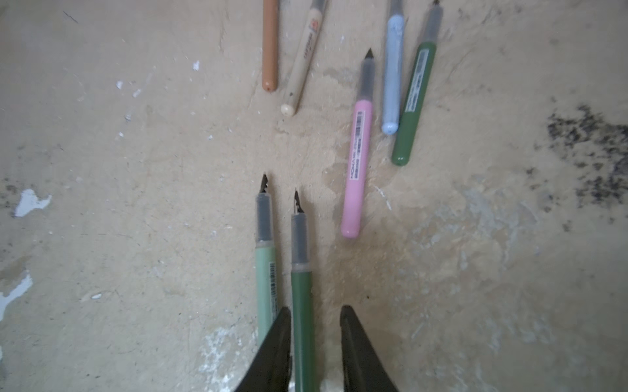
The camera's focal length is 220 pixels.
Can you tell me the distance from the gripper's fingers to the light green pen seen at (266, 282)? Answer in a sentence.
It measures 1.5 in.
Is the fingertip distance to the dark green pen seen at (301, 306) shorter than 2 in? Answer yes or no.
Yes
